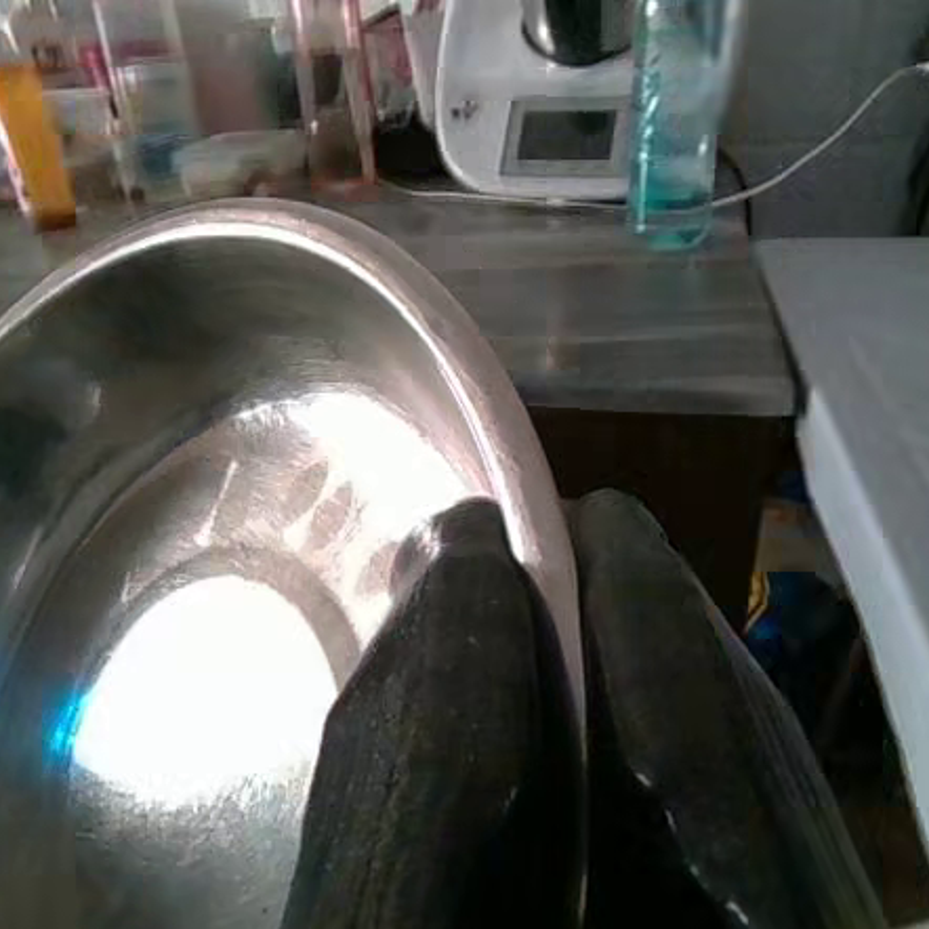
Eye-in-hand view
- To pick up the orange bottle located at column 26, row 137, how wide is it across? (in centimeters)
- I'd put it at 5.1cm.
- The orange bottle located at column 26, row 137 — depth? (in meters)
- It's roughly 0.825m from the lens.
